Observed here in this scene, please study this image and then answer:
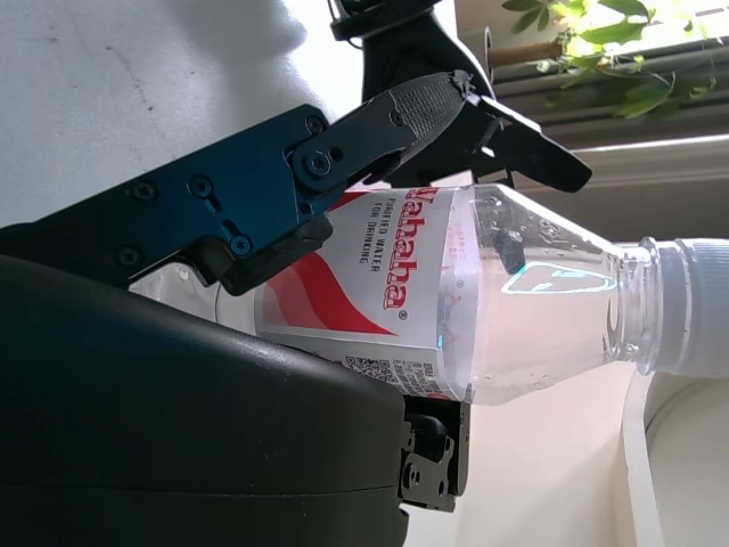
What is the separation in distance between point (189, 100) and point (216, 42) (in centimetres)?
3.2

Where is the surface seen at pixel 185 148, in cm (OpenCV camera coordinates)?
(-7.1, -4.7, 16.6)

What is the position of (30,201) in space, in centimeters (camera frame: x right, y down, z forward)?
(-9.1, -2.0, 11.8)

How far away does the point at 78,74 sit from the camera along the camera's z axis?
0.422 feet

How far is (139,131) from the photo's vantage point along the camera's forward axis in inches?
5.83

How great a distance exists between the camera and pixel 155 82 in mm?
154

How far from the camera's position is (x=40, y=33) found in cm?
11.9

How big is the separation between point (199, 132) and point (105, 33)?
4.4cm

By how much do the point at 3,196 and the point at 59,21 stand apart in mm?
52

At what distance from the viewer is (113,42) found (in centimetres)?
13.9

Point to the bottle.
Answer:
(501,296)

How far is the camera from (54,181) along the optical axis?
0.404ft

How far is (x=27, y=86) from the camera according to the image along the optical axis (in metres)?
0.12

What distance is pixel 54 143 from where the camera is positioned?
123 millimetres

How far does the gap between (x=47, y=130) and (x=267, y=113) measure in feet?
0.34
